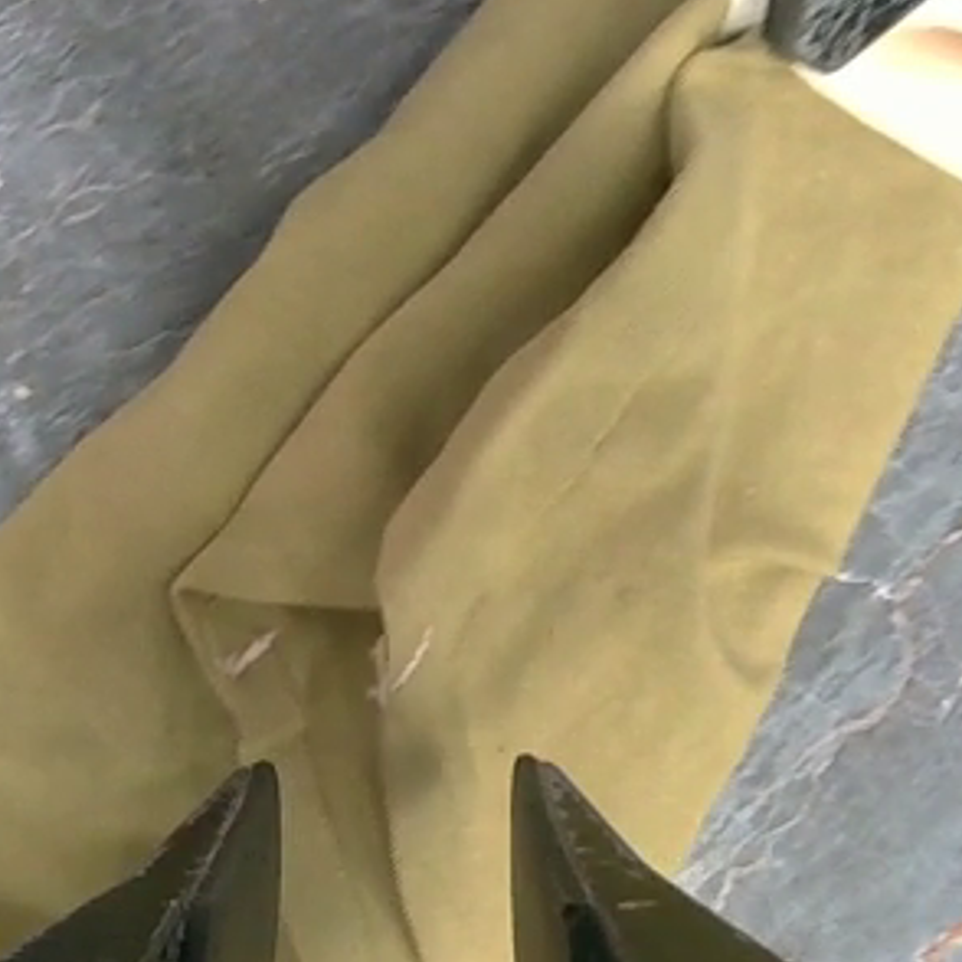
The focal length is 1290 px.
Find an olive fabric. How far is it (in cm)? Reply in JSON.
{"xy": [502, 479], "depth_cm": 15.4}
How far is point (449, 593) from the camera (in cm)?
15.7
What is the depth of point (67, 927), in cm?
9.8
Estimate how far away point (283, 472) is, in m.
0.166
